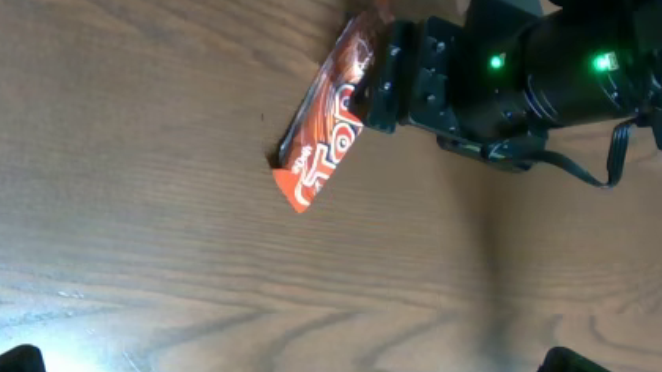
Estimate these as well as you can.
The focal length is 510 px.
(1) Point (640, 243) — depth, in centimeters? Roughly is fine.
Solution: roughly 65 cm
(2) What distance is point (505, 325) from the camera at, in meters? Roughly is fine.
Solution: roughly 0.53 m
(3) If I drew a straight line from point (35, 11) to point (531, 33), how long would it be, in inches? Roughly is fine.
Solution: roughly 11 in
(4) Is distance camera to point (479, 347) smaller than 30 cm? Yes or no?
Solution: no
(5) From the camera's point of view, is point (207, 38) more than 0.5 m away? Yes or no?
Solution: no
